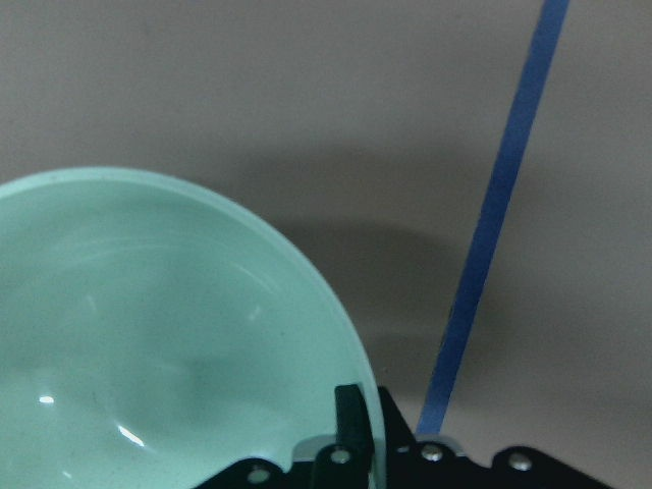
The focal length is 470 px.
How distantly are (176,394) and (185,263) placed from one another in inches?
1.98

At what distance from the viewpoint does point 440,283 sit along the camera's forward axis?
185mm

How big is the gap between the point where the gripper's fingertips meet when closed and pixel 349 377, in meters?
0.014

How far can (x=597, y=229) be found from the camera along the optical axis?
7.18 inches

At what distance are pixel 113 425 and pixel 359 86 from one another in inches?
6.16

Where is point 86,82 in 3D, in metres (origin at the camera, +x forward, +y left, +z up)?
(0.177, 0.091, 0.062)

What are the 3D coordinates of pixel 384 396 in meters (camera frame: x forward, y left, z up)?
(0.149, -0.018, -0.048)

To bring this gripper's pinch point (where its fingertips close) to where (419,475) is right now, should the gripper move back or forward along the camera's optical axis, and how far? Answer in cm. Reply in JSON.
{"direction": "back", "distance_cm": 5.4}

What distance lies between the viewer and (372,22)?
0.175 m

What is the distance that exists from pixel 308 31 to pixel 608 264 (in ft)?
0.478

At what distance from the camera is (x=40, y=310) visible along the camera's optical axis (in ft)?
0.541

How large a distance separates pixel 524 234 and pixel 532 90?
0.179ft

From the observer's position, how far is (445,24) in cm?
17.5

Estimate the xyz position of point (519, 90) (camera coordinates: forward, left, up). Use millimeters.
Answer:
(178, -72, 59)

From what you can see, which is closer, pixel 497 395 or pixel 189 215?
pixel 189 215

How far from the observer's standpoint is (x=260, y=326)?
0.568ft

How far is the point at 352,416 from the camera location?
13.6 centimetres

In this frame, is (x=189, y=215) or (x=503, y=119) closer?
(x=189, y=215)

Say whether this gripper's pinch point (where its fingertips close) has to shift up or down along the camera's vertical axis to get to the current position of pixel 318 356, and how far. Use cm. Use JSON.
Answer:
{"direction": "up", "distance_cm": 1.8}

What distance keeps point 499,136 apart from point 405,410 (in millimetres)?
114

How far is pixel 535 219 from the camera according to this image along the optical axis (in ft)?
0.599

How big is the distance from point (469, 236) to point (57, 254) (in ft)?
0.486

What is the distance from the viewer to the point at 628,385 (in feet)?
0.620

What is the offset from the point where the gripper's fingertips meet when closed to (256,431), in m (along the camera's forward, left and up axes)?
(0.016, 0.039, -0.012)
